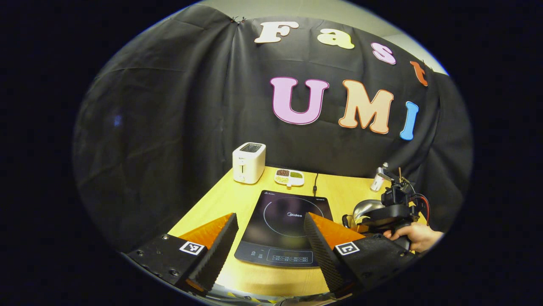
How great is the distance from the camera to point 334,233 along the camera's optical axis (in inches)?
3.46

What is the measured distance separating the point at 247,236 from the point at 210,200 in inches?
9.84

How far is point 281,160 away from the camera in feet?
2.65

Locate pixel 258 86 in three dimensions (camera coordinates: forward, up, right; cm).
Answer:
(67.9, 44.3, -7.7)

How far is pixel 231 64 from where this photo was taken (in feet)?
2.12

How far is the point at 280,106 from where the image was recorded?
2.283ft

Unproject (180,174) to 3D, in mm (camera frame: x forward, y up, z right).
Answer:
(584, -107, -472)

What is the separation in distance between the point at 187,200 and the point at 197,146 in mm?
366

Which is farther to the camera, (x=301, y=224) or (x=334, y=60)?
(x=334, y=60)

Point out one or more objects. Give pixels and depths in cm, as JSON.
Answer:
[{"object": "cooktop", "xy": [282, 225], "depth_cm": 35.1}, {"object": "pot", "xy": [367, 209], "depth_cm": 36.0}]

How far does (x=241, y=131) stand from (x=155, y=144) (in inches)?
19.65

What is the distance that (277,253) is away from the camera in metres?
0.26

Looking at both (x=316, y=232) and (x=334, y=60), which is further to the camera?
(x=334, y=60)

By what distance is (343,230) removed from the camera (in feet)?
0.29

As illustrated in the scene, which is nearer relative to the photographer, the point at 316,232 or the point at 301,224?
the point at 316,232

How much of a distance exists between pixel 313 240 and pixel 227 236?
7.7 centimetres

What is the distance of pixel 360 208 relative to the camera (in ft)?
1.21

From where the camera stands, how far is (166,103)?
409 millimetres
